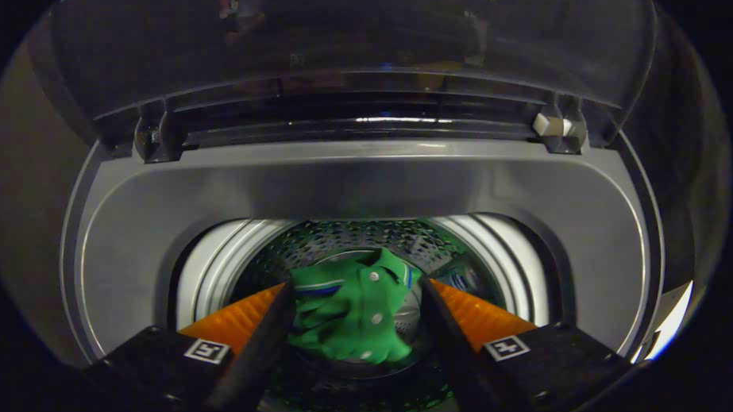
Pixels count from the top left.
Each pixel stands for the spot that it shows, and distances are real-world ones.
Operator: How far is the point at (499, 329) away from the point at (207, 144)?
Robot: Straight line: 16.9 centimeters.
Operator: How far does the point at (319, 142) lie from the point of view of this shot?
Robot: I'd estimate 10.8 centimeters.
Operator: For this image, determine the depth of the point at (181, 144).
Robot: Maybe 10.8 centimeters.
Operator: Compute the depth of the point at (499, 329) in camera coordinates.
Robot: 9.0 centimeters.
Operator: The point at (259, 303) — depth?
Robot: Its depth is about 12.2 centimeters.
